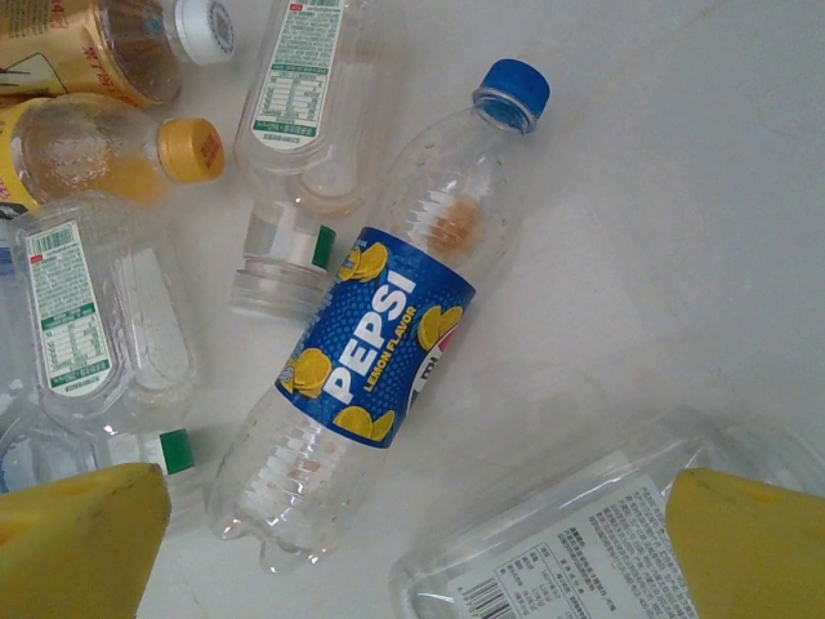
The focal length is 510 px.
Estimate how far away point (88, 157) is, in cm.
23.7
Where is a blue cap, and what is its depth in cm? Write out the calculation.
Position in the image: (513, 78)
Edges: (491, 68), (548, 98)
Size in pixels = √((548 - 491)² + (98 - 68)²) = 64 px
Physical size ≈ 2.8 cm
Distance = focal length · physical size / size in pixels = 510 · 2.8 / 64 = 22.3 cm
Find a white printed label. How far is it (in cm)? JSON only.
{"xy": [293, 96], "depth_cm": 21.4}
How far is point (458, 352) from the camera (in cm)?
24.6
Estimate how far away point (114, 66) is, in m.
0.246
